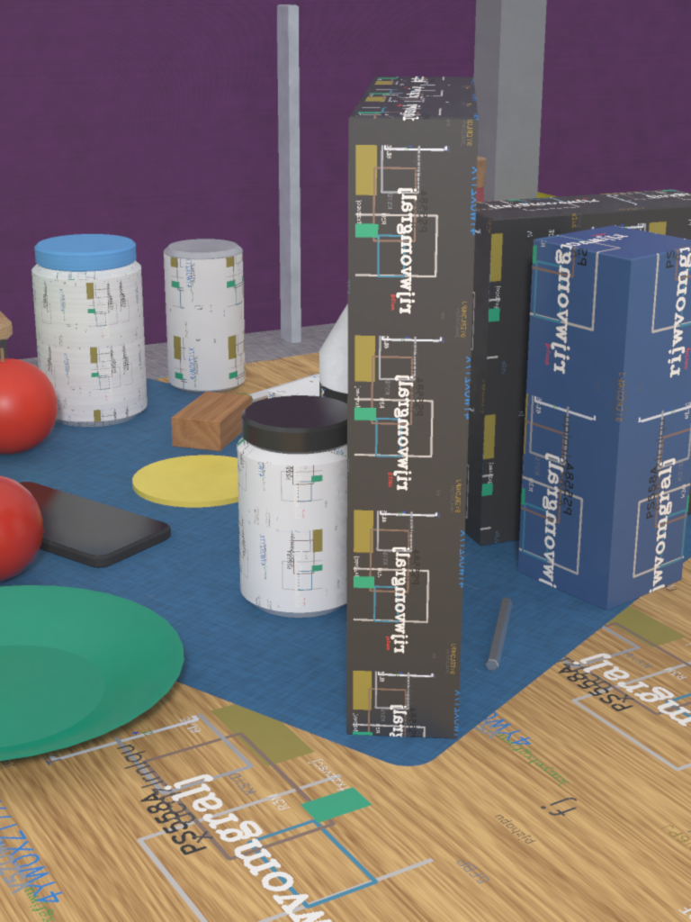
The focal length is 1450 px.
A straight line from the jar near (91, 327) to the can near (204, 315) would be 12.0 centimeters long.
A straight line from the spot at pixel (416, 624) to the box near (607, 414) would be 19.4 centimeters long.
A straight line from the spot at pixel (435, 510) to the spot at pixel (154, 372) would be 322.8 centimeters long.
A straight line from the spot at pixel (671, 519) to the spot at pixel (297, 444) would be 23.2 centimeters long.
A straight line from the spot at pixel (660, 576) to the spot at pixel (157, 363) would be 314.9 centimeters long.
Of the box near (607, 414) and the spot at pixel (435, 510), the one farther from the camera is the box near (607, 414).
